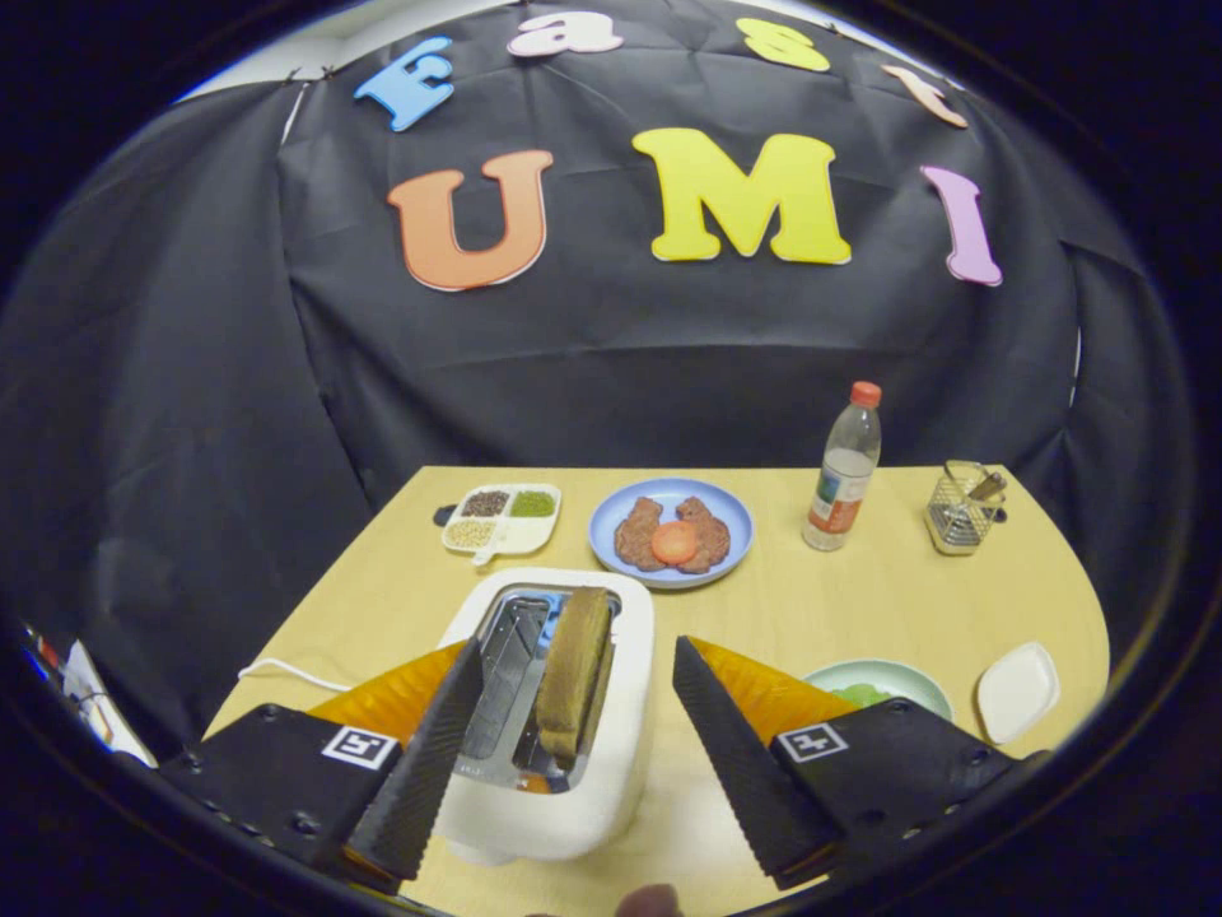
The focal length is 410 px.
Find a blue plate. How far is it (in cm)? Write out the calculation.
Location: (666, 492)
Endpoints: (589, 533), (752, 533)
Size in the image = 752 - 589 = 163 px
Physical size ~ 21.1 cm
Depth = focal length * physical size / size in the image = 410 * 21.1 / 163 = 53.1 cm
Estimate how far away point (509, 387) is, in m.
0.756
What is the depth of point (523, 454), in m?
0.822
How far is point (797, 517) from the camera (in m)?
0.521
